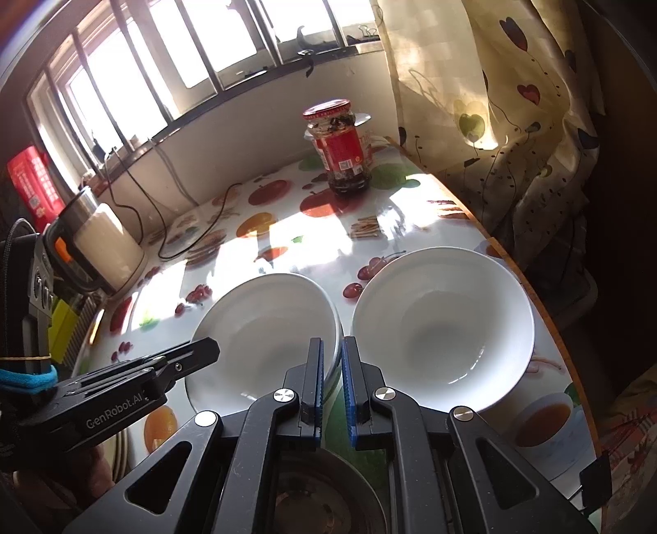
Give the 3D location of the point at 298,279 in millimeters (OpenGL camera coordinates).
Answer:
(-19, 0, -166)

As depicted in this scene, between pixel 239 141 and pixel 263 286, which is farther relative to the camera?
pixel 239 141

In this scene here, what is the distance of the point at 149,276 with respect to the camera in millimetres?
413

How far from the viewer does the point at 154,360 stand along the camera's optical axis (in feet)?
0.387

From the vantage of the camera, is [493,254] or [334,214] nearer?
[493,254]

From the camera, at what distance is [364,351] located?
144mm

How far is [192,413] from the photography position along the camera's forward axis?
0.199 metres

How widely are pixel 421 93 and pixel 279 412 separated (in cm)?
49.1

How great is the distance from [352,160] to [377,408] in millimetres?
315

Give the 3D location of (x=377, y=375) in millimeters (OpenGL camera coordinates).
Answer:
(19, -36, -90)

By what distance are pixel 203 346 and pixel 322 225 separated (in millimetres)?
222

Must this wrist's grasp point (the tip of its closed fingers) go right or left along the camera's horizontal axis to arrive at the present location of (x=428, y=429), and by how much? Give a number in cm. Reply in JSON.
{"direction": "right", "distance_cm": 2.9}

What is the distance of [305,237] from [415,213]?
141 mm

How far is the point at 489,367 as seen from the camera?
126 mm

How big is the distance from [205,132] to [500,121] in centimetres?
59.0

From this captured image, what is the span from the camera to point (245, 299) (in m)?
0.179

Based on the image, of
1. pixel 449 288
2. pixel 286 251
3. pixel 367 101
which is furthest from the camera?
pixel 367 101

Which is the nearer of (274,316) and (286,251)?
(274,316)

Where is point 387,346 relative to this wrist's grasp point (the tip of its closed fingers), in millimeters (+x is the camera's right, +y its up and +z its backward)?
(38, -7, -30)

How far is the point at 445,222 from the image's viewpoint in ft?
0.840

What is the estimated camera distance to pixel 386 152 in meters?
0.425

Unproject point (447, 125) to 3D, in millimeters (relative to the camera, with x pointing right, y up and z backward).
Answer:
(205, 264, -341)

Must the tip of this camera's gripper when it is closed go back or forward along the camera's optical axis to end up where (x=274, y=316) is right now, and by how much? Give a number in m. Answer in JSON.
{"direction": "forward", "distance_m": 0.047}

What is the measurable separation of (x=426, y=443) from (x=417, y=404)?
1.7 cm

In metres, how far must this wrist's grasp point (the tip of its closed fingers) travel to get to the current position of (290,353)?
0.048

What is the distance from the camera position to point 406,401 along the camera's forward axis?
72mm

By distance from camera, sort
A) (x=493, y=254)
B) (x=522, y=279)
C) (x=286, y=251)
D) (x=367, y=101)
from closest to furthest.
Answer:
(x=522, y=279) → (x=493, y=254) → (x=286, y=251) → (x=367, y=101)
